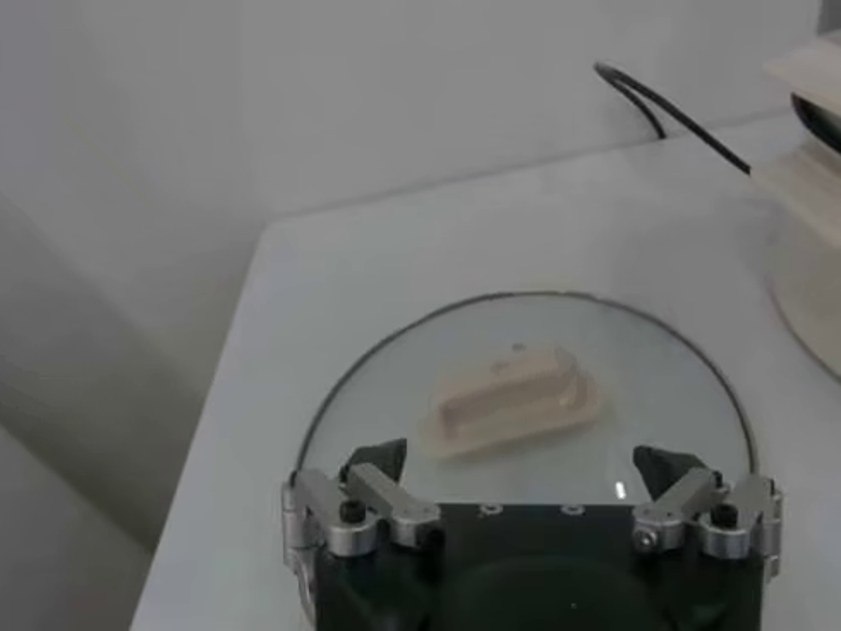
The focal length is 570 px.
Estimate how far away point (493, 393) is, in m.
0.312
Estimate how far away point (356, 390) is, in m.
0.400
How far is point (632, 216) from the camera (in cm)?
51.5
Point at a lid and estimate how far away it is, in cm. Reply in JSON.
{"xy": [526, 384], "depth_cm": 31.3}
